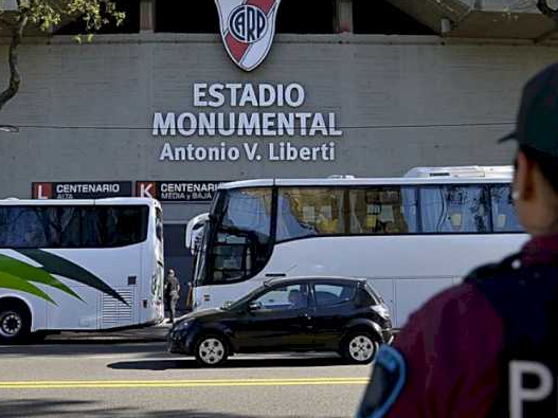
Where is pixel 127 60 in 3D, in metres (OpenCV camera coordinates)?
(-5.03, -4.93, 26.43)

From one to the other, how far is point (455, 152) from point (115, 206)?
13234mm

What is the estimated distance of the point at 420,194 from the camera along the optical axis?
16902 millimetres

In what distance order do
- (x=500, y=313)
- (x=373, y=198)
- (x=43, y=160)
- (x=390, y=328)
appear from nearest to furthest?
(x=500, y=313) < (x=390, y=328) < (x=373, y=198) < (x=43, y=160)

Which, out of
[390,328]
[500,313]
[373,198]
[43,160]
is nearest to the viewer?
[500,313]

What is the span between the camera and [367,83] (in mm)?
27107

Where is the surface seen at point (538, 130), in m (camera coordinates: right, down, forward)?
(0.50, -0.15, 1.54)

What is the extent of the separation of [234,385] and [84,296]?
345 inches

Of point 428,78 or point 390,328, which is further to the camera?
point 428,78

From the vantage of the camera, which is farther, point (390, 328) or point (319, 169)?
point (319, 169)

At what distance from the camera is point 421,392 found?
4.85ft

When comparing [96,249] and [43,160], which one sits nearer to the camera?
[96,249]

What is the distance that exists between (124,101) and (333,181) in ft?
38.6

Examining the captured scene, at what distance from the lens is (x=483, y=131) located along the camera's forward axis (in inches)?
1076

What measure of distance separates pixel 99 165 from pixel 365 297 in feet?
49.7

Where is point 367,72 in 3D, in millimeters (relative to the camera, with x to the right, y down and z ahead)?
(3016, -4633, 27124)

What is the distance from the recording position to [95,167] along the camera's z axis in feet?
85.7

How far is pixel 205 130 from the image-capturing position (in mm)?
26393

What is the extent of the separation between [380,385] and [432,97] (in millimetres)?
26523

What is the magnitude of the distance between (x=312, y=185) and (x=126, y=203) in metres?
4.61

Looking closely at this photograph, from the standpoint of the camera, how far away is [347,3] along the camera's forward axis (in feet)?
90.6

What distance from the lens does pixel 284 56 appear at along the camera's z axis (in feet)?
88.7

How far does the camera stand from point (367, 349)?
1289 cm
